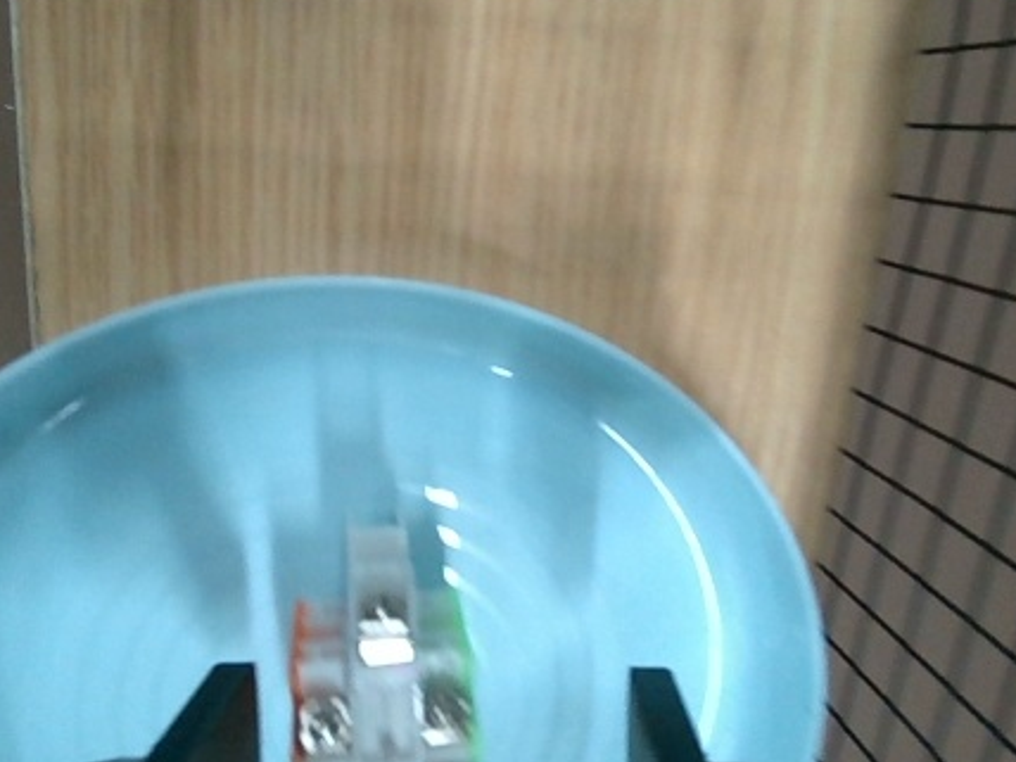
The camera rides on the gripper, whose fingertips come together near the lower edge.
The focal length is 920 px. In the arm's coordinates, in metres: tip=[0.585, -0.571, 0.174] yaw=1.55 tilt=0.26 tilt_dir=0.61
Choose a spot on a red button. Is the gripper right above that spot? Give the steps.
Red button: pixel (302, 661)
Spot straight below the gripper: (441, 740)
Error right in the image ≈ -0.022 m
Error up in the image ≈ 0.019 m
Image right, in the arm's axes = (cos(yaw), sin(yaw)) = (cos(1.55), sin(1.55)) = (0.021, 1.000)
Image up, in the arm's axes = (-sin(yaw), cos(yaw)) = (-1.000, 0.021)
Move = error right × image right + error up × image up = -0.022 × (0.021, 1.000) + 0.019 × (-1.000, 0.021) = (-0.019, -0.022) m
New position = tip + move = (0.585, -0.571) + (-0.019, -0.022) = (0.566, -0.593) m
Distance to move = √((-0.019)² + (-0.022)²) = 0.029 m
Lined up (within 0.02 m)? 0.029 ≥ 0.02, so no
